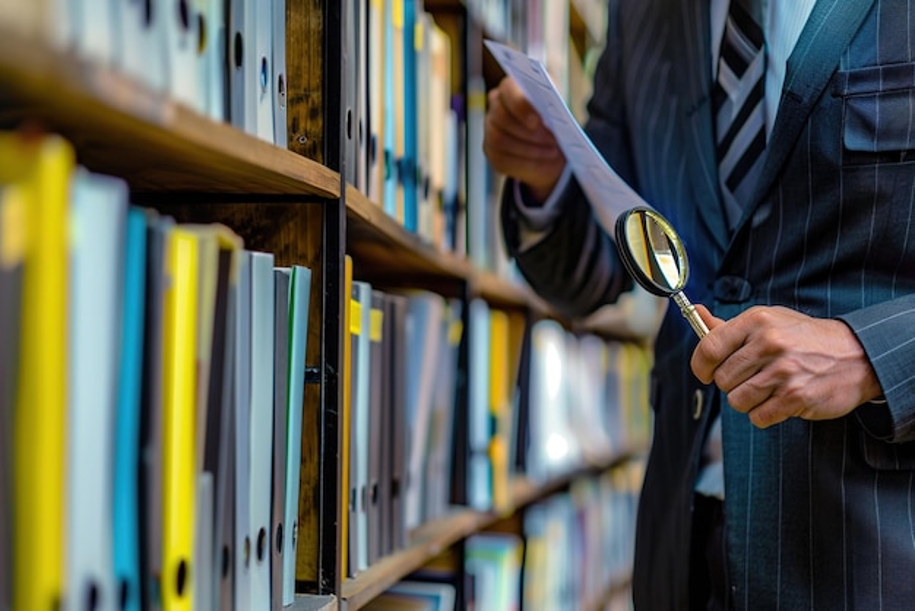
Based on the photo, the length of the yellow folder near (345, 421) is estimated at 0.32 meters.
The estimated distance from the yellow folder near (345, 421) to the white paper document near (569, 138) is 0.35 meters.
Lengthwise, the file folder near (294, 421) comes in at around 0.30 meters.
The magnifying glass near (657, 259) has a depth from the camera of 1.47 meters.
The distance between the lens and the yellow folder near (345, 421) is 1.62 meters.
